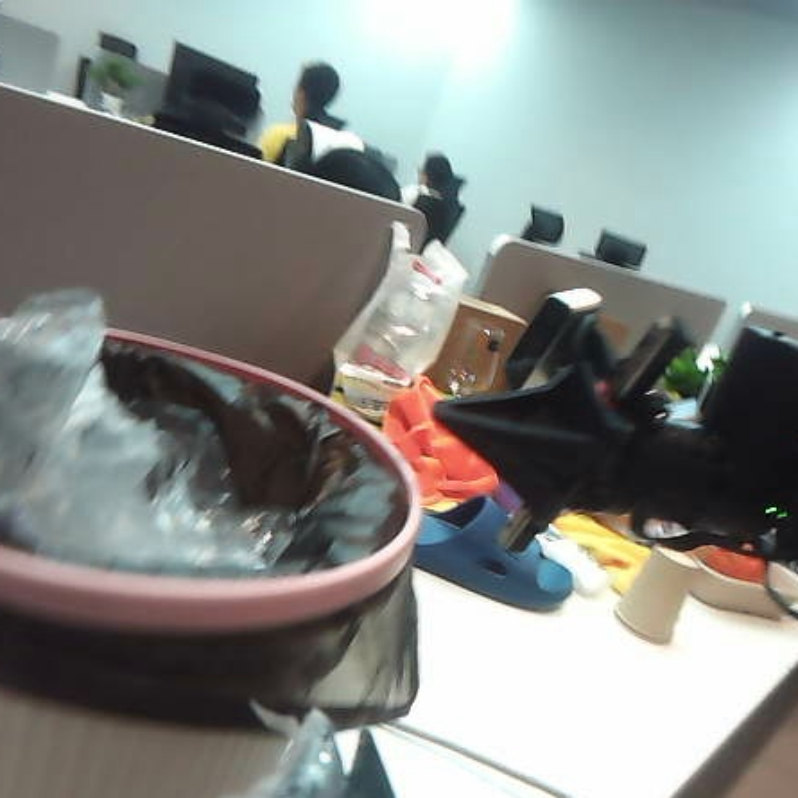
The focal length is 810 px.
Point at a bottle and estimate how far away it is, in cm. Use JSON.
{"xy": [397, 330], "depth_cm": 114.3}
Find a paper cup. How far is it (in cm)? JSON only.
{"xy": [657, 594], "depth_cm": 97.7}
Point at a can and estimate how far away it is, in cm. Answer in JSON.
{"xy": [13, 773], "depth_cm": 27.1}
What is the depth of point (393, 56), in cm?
589.6
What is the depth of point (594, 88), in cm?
537.0
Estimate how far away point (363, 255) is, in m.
1.121
